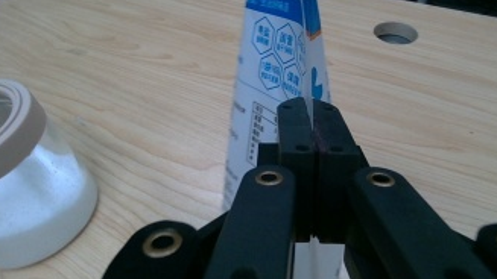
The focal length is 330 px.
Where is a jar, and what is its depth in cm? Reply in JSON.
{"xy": [26, 187], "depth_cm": 17.9}
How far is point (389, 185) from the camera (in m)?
0.071
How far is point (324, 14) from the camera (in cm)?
42.1
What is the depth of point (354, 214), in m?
0.075
